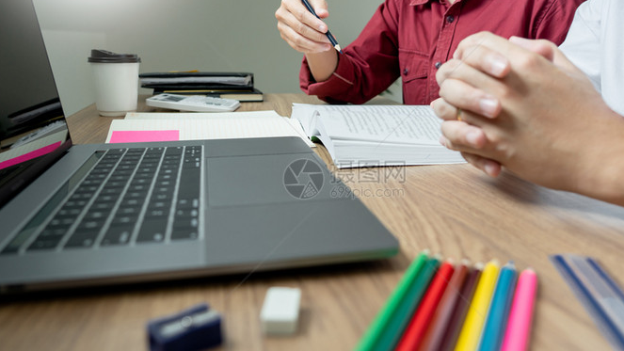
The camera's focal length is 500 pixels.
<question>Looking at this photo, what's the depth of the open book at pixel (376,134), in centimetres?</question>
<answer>Estimated at 68.1cm.</answer>
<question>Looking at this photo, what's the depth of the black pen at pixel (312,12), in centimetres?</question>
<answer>Estimated at 90.8cm.</answer>
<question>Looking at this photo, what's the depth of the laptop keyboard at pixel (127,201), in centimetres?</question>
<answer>Estimated at 44.7cm.</answer>
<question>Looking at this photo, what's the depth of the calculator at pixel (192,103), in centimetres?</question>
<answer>Estimated at 100.0cm.</answer>
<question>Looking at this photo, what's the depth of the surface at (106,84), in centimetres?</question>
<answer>Estimated at 92.8cm.</answer>
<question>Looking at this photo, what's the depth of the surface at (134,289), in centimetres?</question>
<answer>Estimated at 37.5cm.</answer>
